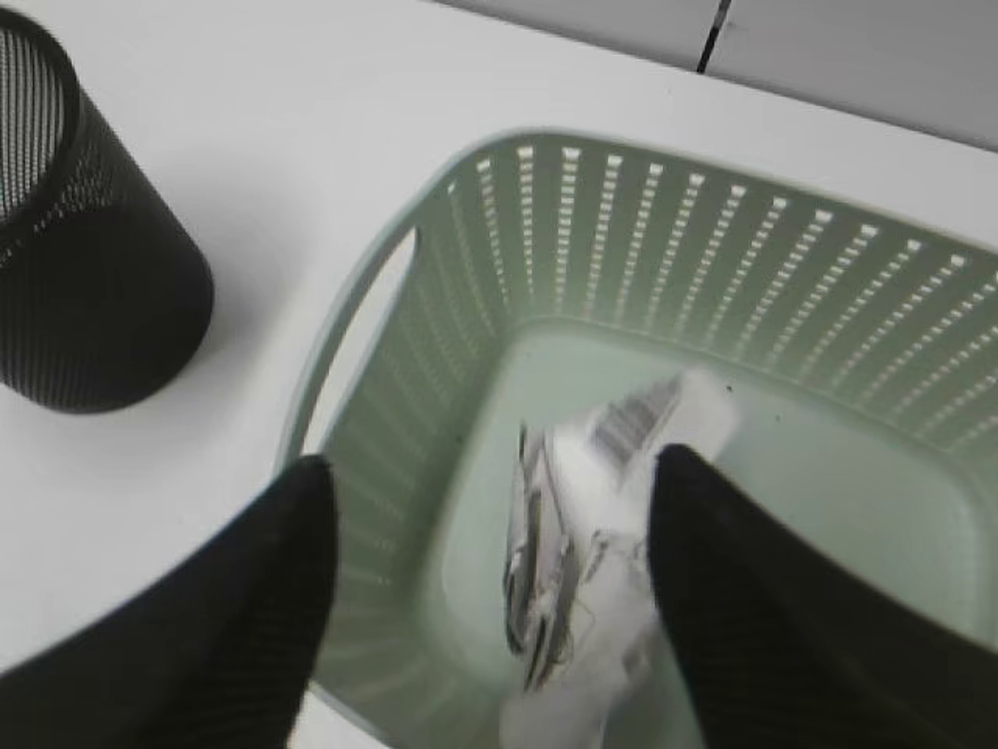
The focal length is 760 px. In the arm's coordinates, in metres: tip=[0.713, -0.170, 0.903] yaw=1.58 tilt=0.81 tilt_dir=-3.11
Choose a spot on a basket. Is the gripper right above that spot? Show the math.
Basket: pixel (583, 269)
Where the gripper would land: (496, 576)
Gap right in the picture ~ 0.028 m
Gap up in the picture ~ 0.088 m
Picture right, in the arm's axes = (cos(yaw), sin(yaw)) = (cos(1.58), sin(1.58)) = (-0.009, 1.000)
Picture up, in the arm's axes = (-sin(yaw), cos(yaw)) = (-1.000, -0.009)
Move = gap right * picture right + gap up * picture up = 0.028 * (-0.009, 1.000) + 0.088 * (-1.000, -0.009) = (-0.088, 0.027) m
Target = tip + move = (0.713, -0.170) + (-0.088, 0.027) = (0.625, -0.143) m
Length of the move = sqrt((-0.088)**2 + 0.027**2) = 0.092 m
Lined up (within 0.02 m)? 0.092 >= 0.02, so no
